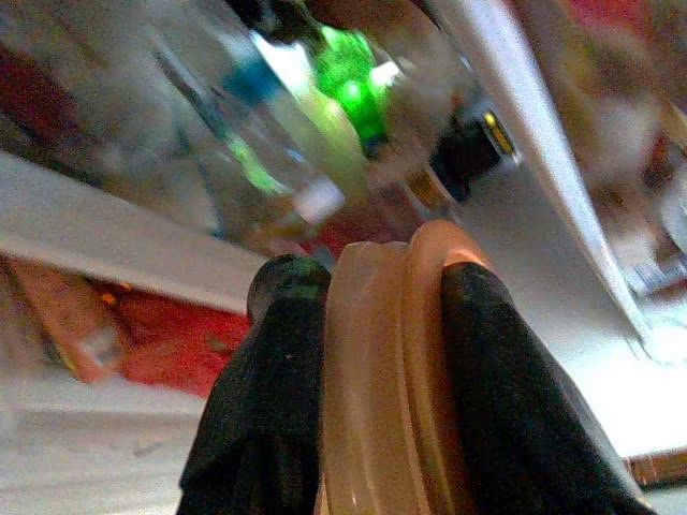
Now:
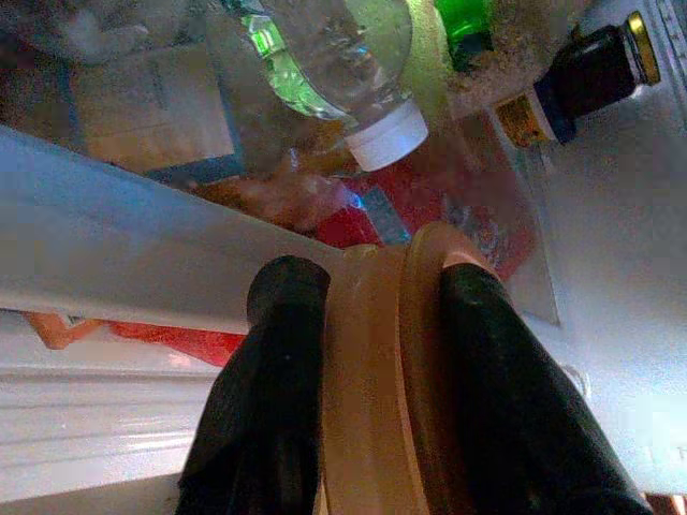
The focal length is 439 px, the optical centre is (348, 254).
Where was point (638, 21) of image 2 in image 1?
[491, 118]
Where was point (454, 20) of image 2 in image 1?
[361, 126]
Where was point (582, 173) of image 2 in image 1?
[482, 225]
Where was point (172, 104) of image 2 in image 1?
[170, 192]
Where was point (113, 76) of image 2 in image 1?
[133, 179]
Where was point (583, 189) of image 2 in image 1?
[485, 237]
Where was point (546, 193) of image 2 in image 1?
hidden
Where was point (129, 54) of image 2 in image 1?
[143, 165]
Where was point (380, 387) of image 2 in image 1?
on the gripper
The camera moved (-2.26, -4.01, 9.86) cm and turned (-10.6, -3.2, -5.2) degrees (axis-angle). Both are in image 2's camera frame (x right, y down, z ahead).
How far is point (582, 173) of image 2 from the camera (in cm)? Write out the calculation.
Match in image 1: (482, 225)
Lens distortion: small
Without the rotation = (482, 225) rotated by (10.6, 3.2, 5.2) degrees = (519, 154)
Disparity in x = 519 - 582 = -63 px
Pixels from centre = 519 - 348 = 171 px
Depth = (focal length · move right - pixels from centre · move ahead) / disparity = (439 · (-2.26) - 171 · 9.86) / (-63) = (-992.14 - 1686.06) / (-63) = -2678.2 / (-63) = 42.5 cm
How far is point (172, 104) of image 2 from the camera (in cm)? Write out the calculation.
Match in image 1: (170, 192)
Lens distortion: small
Without the rotation = (170, 192) rotated by (10.6, 3.2, 5.2) degrees = (200, 93)
Disparity in x = 200 - 172 = 28 px
Pixels from centre = 200 - 348 = -148 px
Depth = (focal length · move right - pixels from centre · move ahead) / disparity = (439 · (-2.26) - (-148) · 9.86) / 28 = (-992.14 - (-1459.28)) / 28 = 467.14 / 28 = 16.7 cm
